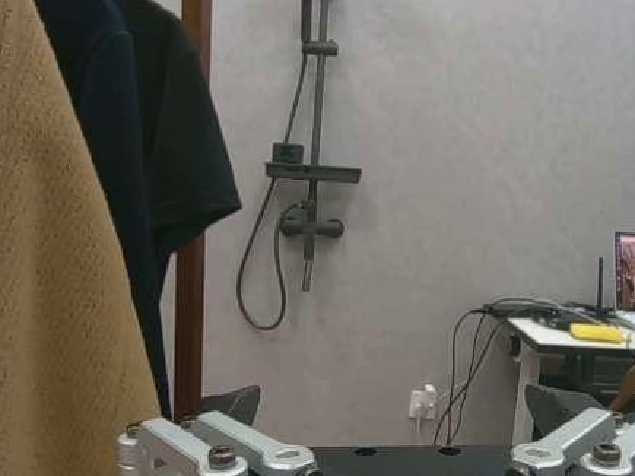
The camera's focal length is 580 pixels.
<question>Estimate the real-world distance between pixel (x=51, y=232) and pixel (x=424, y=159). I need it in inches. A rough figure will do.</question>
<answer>59 in</answer>
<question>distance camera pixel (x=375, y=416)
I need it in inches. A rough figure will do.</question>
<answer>72 in</answer>
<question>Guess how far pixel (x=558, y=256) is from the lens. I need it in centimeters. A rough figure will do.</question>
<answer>178 cm</answer>
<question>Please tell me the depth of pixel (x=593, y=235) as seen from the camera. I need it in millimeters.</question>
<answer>1772 mm</answer>
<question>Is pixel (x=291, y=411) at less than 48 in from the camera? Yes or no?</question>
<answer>no</answer>
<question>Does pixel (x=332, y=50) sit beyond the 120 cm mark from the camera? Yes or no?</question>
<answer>yes</answer>
